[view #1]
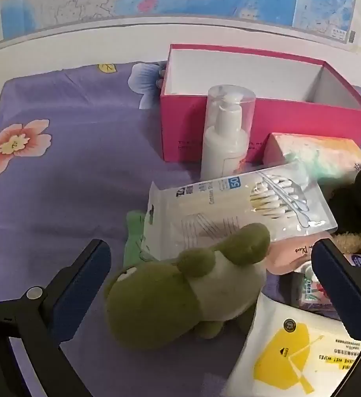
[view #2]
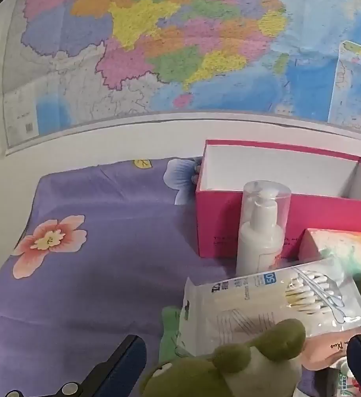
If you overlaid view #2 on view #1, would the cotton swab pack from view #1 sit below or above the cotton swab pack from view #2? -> Above.
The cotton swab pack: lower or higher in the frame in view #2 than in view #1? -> Lower.
